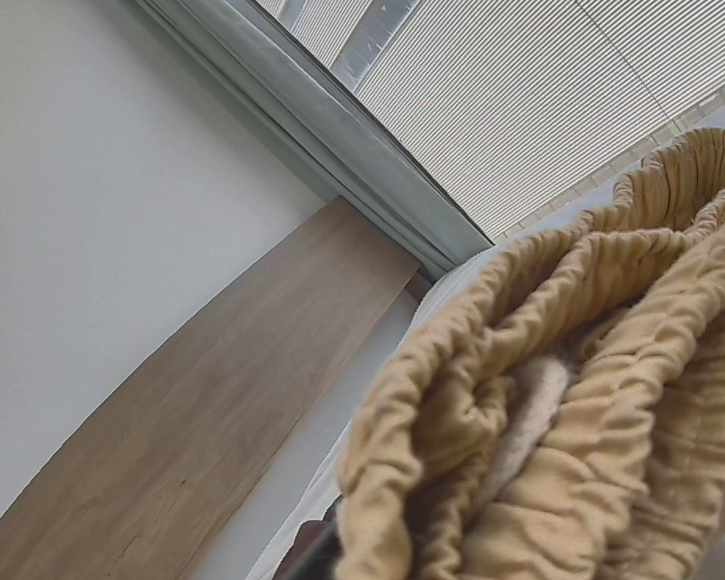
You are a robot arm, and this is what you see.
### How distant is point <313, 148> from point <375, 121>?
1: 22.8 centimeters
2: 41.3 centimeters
1

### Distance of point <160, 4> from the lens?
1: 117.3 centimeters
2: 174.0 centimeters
1

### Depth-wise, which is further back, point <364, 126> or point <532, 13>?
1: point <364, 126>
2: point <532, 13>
1

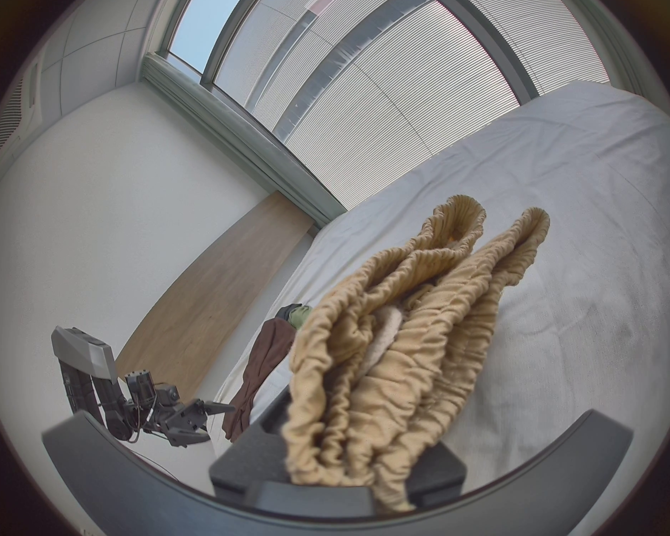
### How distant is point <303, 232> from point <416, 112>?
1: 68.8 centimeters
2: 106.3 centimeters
2

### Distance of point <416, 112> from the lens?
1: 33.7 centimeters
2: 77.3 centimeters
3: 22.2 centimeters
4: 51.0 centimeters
2

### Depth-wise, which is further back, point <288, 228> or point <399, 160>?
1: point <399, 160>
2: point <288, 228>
2

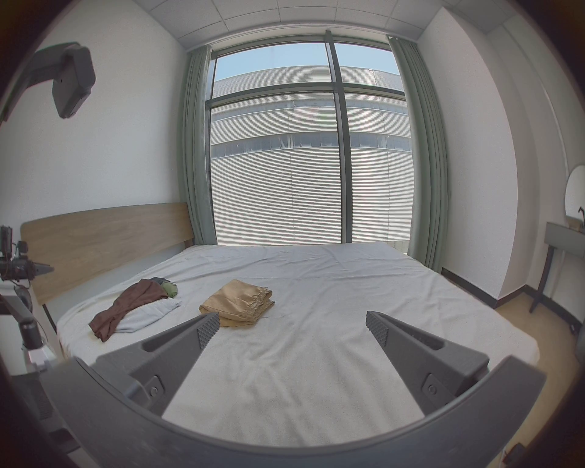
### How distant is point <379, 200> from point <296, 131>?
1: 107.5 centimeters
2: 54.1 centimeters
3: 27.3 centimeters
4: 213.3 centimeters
1

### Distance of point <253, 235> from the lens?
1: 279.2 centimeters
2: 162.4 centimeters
2

